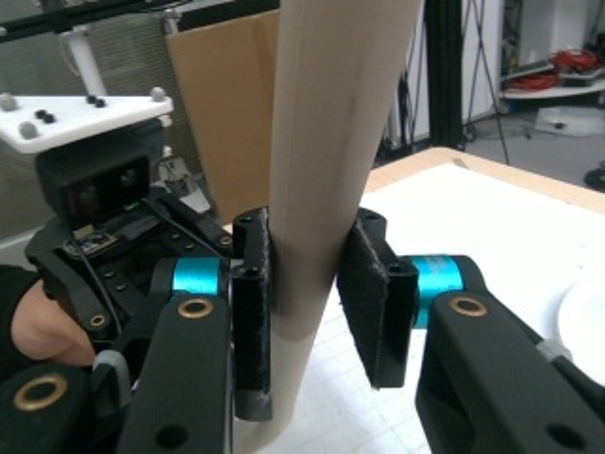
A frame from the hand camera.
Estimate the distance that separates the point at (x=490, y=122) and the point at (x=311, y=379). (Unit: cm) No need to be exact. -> They're about 267 cm apart.
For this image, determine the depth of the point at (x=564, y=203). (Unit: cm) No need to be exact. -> 50 cm from the camera.
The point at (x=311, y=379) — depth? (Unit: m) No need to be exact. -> It's about 0.34 m away.
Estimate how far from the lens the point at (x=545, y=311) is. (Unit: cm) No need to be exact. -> Roughly 36 cm from the viewpoint.
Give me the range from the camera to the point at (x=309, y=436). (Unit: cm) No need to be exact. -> Somewhere near 29 cm.
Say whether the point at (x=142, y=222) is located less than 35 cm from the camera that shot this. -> Yes.
